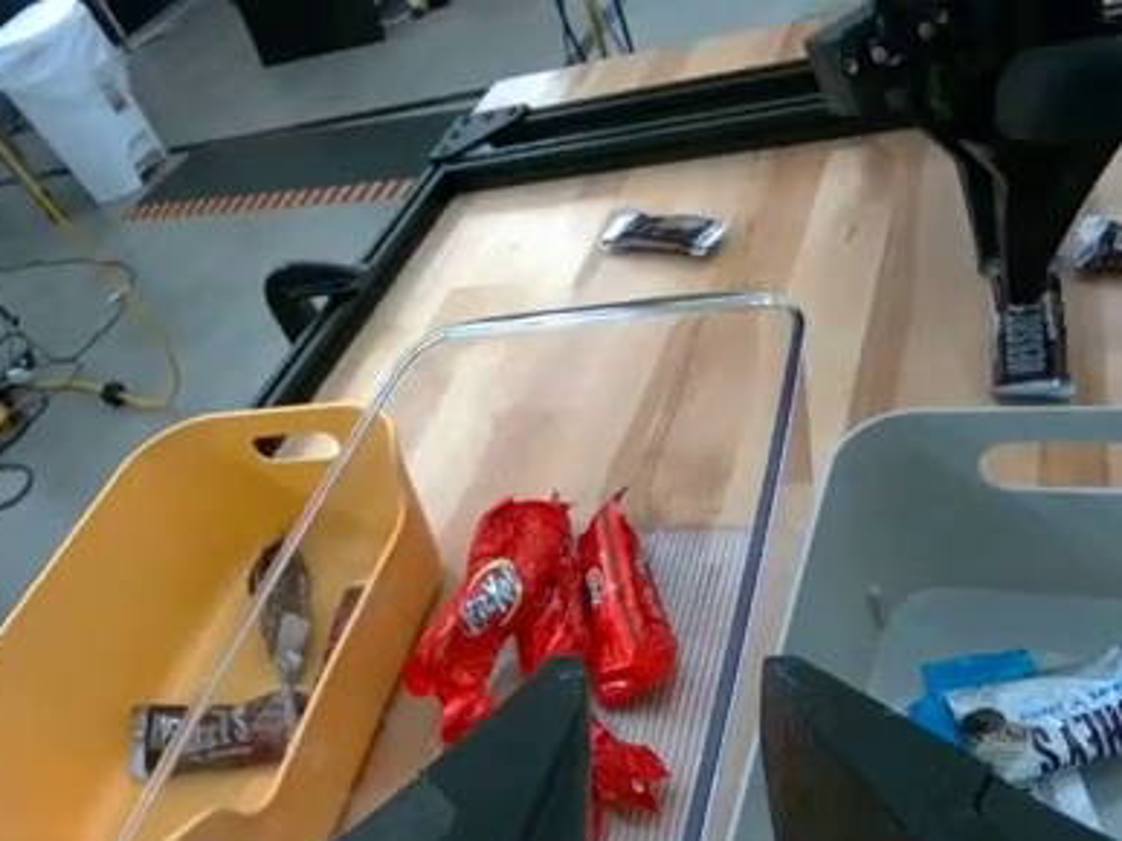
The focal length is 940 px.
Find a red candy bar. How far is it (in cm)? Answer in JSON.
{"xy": [636, 648], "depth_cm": 33.5}
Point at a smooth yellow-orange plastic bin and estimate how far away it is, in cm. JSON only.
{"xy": [13, 793], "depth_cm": 35.6}
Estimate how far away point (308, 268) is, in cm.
59.9
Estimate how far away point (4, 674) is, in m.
0.359
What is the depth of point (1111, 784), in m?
0.264
